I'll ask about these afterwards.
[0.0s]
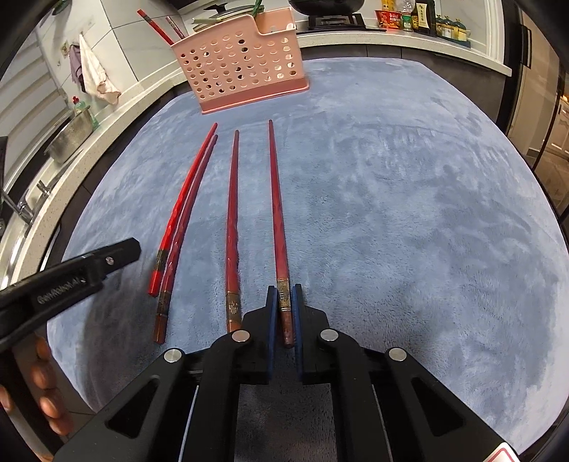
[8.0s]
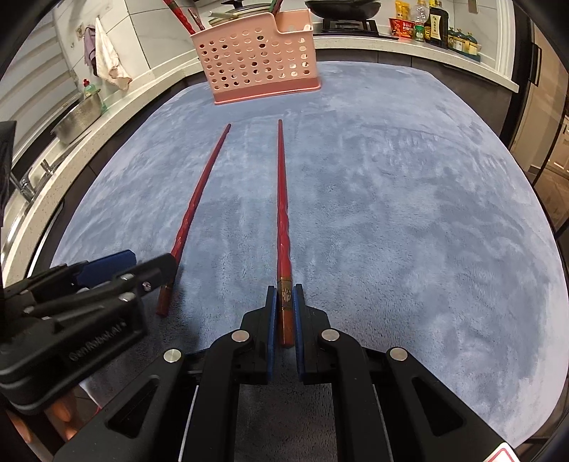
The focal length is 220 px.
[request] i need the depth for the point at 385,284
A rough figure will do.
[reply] ~12 cm
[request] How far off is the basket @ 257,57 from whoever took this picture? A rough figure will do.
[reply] ~24 cm
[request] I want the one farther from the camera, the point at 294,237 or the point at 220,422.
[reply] The point at 294,237
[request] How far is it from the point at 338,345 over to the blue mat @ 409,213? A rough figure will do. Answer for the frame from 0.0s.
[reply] ~11 cm
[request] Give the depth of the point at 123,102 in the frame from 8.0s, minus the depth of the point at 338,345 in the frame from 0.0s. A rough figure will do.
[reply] 42 cm
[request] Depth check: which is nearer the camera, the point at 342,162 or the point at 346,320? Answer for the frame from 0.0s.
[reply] The point at 346,320
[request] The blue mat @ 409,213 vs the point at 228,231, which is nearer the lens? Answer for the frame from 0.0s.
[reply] The blue mat @ 409,213
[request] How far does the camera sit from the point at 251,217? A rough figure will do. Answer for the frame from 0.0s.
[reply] ~16 cm
